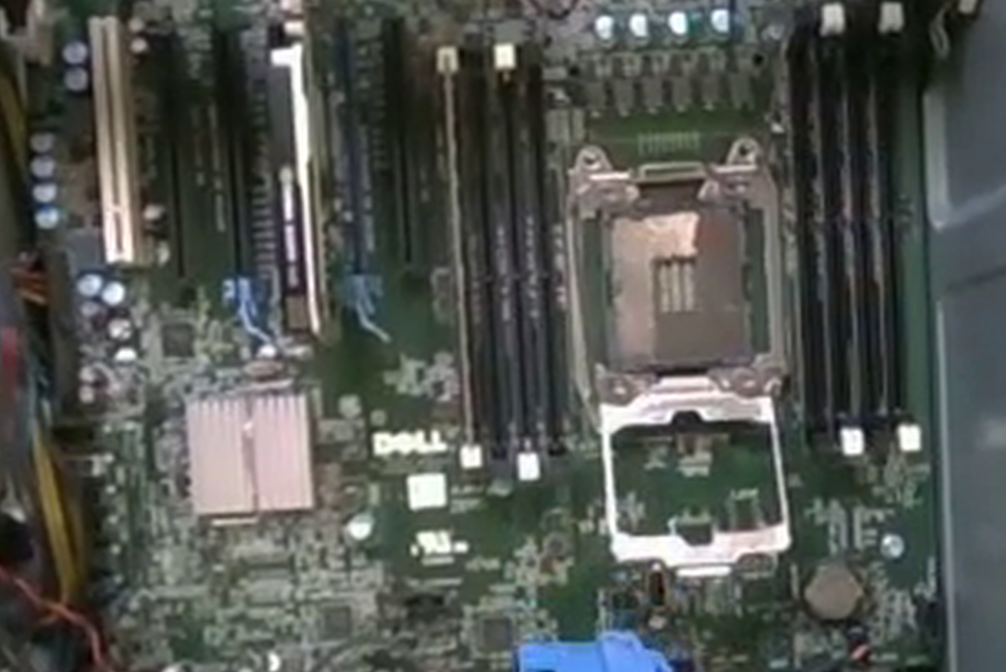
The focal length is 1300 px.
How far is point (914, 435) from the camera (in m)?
0.46
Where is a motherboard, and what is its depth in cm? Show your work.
Pixel: (481, 223)
Edges: (59, 288), (918, 239)
Apparent size = √((918 - 59)² + (288 - 239)²) = 860 px
Real size ≈ 31.2 cm
Distance from the camera = focal length · real size / apparent size = 1300 · 31.2 / 860 = 47.2 cm
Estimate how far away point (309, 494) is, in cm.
47.0
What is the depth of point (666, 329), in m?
0.47
